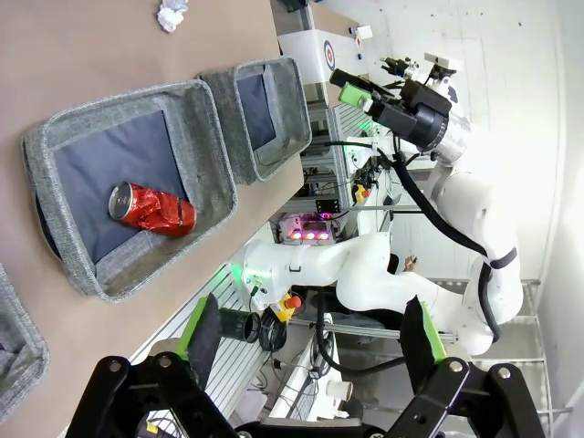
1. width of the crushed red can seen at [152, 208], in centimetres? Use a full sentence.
Width-wise, the crushed red can seen at [152, 208] comes in at 6.2 centimetres.
